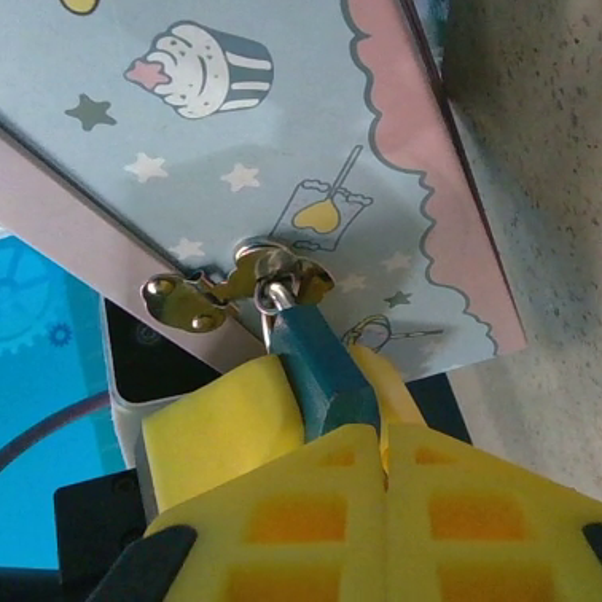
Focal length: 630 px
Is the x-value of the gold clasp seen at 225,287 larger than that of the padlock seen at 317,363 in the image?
no
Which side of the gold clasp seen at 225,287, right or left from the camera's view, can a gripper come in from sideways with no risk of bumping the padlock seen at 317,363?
left
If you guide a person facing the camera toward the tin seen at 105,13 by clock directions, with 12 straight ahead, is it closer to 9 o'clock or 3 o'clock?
3 o'clock
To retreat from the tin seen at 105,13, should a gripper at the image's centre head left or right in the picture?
right
